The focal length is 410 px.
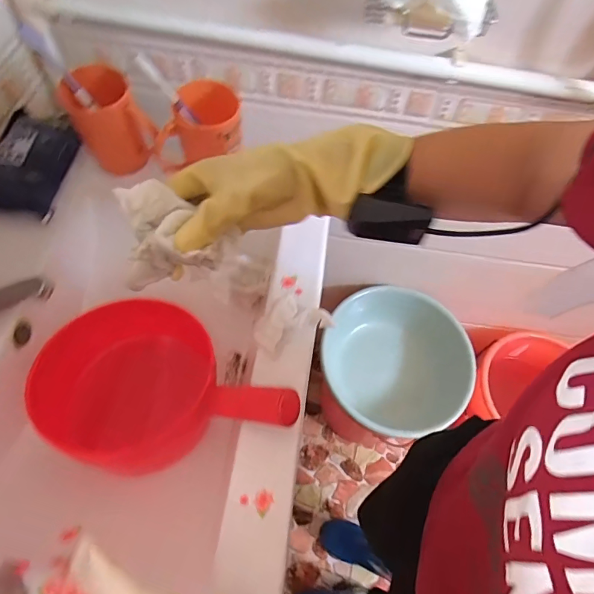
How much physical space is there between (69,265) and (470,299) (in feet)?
3.11

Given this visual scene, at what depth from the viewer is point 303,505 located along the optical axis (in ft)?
3.83

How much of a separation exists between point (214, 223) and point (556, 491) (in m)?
0.27

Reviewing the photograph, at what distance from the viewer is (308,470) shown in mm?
1215

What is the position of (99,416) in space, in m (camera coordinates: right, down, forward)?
(-0.222, 0.134, 0.464)

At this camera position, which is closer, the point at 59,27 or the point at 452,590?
the point at 452,590

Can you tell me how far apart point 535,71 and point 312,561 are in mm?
1174

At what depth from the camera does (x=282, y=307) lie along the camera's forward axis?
0.47m

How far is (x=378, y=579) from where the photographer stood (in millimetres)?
1059

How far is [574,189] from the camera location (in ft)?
0.87

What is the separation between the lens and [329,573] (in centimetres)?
108.3

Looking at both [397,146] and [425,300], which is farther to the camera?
[425,300]

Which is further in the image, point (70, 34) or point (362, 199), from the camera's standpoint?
point (70, 34)

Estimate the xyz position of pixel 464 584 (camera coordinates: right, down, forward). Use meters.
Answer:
(0.120, 0.206, 0.296)

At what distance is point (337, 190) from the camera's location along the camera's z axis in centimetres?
33.9

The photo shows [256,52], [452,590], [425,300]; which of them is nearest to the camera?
[452,590]

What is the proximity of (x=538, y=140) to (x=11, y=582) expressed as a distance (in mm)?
572

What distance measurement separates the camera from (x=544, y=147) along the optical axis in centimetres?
33.8

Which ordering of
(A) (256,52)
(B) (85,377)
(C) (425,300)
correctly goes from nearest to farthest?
(B) (85,377), (A) (256,52), (C) (425,300)

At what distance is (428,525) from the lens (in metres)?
0.35

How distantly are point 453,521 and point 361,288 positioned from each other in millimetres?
824

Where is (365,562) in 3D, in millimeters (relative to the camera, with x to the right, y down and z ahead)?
(178, 690, 1074)

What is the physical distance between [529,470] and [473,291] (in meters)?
0.94
